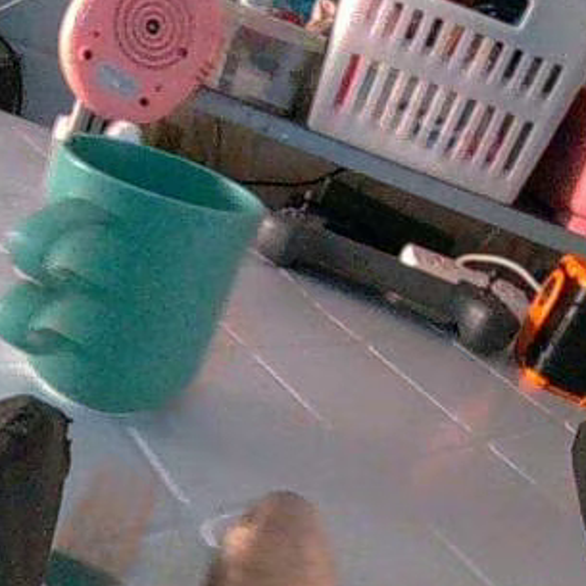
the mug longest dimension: 4.4 in
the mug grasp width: 3.1 in
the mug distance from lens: 10.6 in
